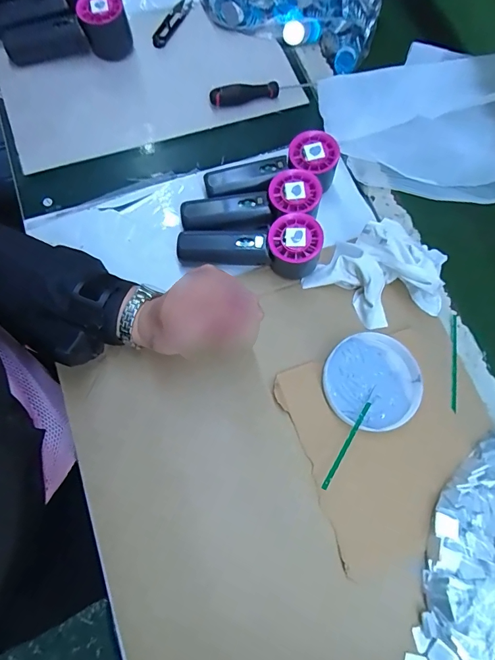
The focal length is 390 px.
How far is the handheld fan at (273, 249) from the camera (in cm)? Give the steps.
Endpoints: (176, 247), (322, 246)
True span ≈ 16.1 cm
Apparent span = √((322 - 176)² + (247 - 246)²) = 146 px
Depth = focal length × true span / apparent span = 390 × 16.1 / 146 = 43.0 cm
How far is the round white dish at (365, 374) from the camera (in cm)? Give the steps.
Endpoints: (322, 382), (422, 382)
True span ≈ 10.6 cm
Apparent span = 422 - 322 = 100 px
Depth = focal length × true span / apparent span = 390 × 10.6 / 100 = 41.3 cm
